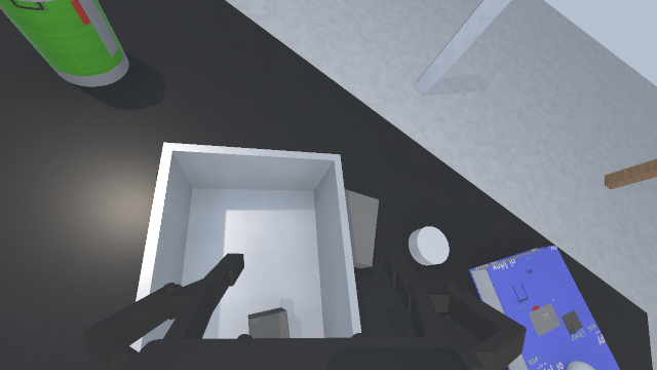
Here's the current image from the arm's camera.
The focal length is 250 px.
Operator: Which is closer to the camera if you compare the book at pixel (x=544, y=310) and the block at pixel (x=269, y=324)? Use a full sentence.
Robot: Comparing the book at pixel (x=544, y=310) and the block at pixel (x=269, y=324), the smaller distance from the camera belongs to the block.
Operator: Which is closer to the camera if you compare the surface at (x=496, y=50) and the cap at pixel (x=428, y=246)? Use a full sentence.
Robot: Comparing the surface at (x=496, y=50) and the cap at pixel (x=428, y=246), the smaller distance from the camera belongs to the cap at pixel (x=428, y=246).
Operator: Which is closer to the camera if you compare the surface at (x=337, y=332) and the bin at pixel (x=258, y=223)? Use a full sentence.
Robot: Comparing the surface at (x=337, y=332) and the bin at pixel (x=258, y=223), the smaller distance from the camera belongs to the surface at (x=337, y=332).
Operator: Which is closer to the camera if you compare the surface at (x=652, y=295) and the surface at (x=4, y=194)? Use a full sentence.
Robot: Comparing the surface at (x=652, y=295) and the surface at (x=4, y=194), the smaller distance from the camera belongs to the surface at (x=4, y=194).
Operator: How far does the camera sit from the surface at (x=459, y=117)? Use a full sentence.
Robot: Looking through the camera, the surface at (x=459, y=117) is about 1732 mm away.
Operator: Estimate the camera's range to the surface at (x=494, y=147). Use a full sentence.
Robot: The surface at (x=494, y=147) sits 1722 mm from the camera.
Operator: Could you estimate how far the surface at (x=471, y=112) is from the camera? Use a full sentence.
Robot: The camera sees the surface at (x=471, y=112) at a depth of 1796 mm.
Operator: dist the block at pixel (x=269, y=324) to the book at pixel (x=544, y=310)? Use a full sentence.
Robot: A straight line from the block at pixel (x=269, y=324) to the book at pixel (x=544, y=310) would be 321 mm long.
